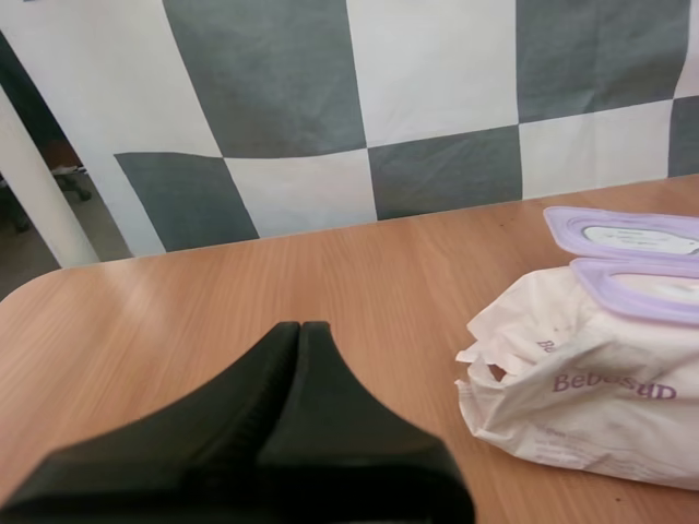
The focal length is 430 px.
Can you tell me whether pixel (253, 237) or pixel (58, 309) is closer to the camera? Return JSON.
=> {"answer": "pixel (58, 309)"}
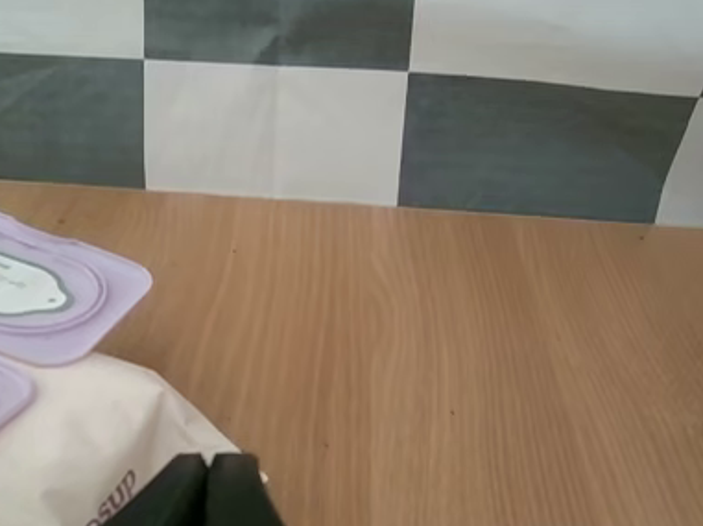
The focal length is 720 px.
Can you tell me whether pixel (305, 434) or pixel (272, 322) is closer to the camera? Return JSON.
=> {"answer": "pixel (305, 434)"}
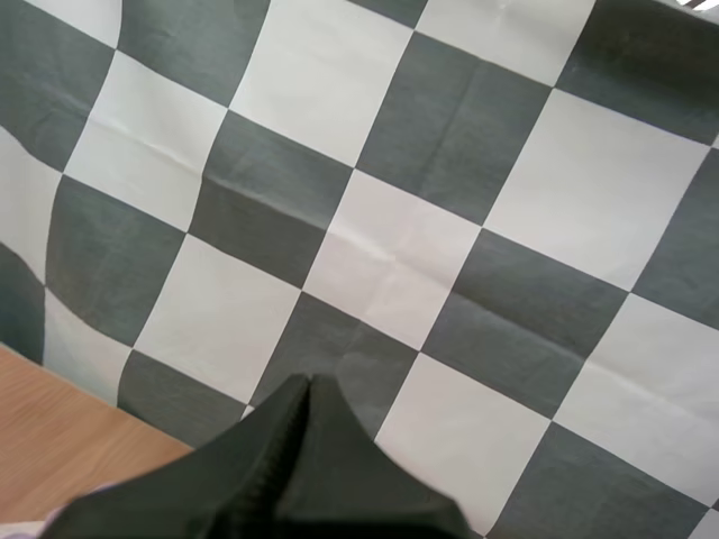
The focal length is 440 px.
Can you tell me whether pixel (196, 338) or pixel (655, 272) is closer to the camera? Return JSON.
=> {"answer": "pixel (655, 272)"}
